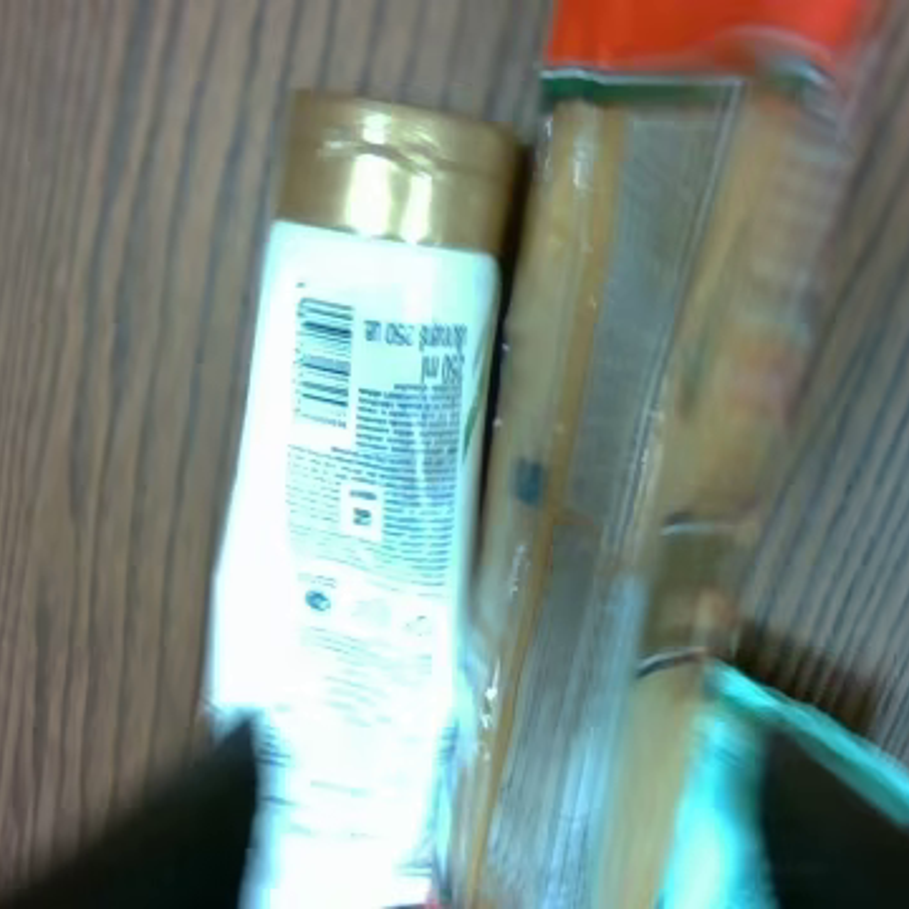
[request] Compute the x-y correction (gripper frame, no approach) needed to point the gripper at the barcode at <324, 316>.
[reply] left 0.04 m, up 0.03 m
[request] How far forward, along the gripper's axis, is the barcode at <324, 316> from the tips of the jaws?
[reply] ~0.09 m
